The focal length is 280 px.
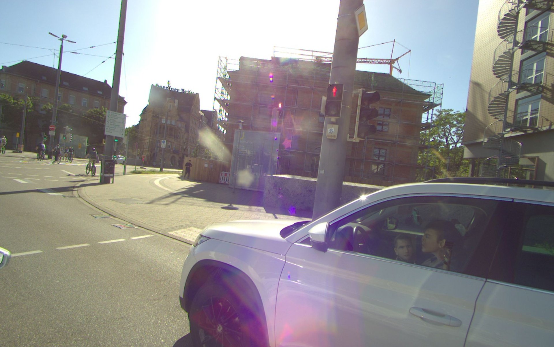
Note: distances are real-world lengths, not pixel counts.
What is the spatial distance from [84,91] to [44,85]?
7.86 m

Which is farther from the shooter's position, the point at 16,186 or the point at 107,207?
the point at 16,186

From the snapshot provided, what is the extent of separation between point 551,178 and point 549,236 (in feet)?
99.6

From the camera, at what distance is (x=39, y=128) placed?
6057cm

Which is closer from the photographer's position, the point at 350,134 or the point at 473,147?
the point at 350,134

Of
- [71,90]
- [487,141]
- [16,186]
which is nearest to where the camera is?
[16,186]

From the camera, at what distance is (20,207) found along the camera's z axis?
7465 mm

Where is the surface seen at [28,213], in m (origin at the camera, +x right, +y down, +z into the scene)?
(-6.09, 0.76, 6.94)

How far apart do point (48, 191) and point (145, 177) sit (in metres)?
14.2

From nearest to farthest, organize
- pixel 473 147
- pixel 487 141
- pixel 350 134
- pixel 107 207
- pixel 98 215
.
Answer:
1. pixel 350 134
2. pixel 98 215
3. pixel 107 207
4. pixel 487 141
5. pixel 473 147

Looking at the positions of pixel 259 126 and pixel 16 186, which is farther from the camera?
pixel 259 126

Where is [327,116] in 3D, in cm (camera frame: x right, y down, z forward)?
(81, -103, 469)

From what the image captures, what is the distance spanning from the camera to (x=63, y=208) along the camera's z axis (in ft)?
26.5

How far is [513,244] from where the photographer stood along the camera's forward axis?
1378mm

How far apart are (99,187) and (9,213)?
7.74m

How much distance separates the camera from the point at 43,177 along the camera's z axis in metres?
15.0

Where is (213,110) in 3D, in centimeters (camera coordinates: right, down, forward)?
(-633, -671, 2805)

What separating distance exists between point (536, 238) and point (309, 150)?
27432 mm

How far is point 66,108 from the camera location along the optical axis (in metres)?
61.1

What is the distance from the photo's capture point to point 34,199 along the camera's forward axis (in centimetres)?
887

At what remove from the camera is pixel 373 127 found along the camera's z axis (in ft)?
15.7

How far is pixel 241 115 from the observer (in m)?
29.6

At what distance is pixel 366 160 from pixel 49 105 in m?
65.5
